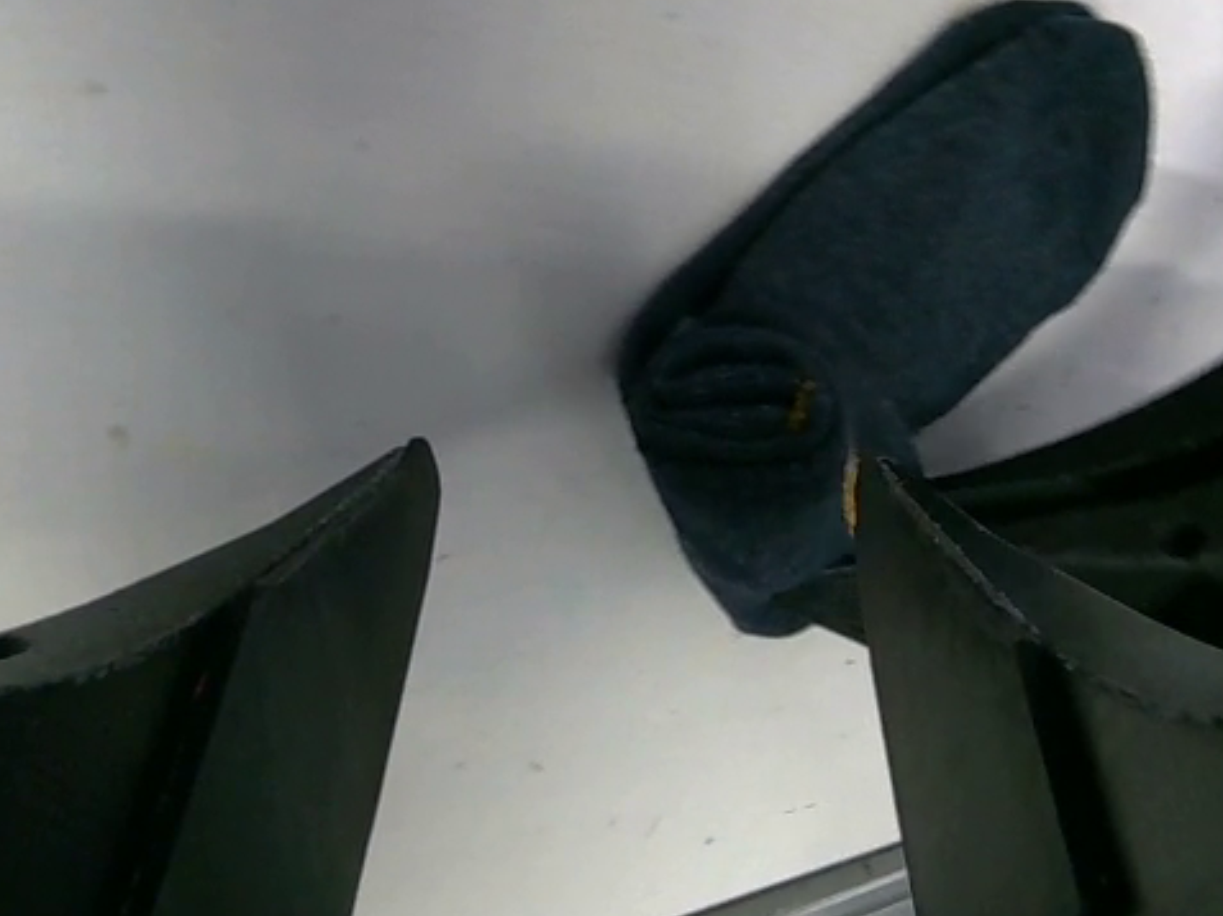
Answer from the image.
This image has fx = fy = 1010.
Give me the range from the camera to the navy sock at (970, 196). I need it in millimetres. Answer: 209 millimetres
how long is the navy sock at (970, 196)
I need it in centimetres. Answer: 13.3 centimetres
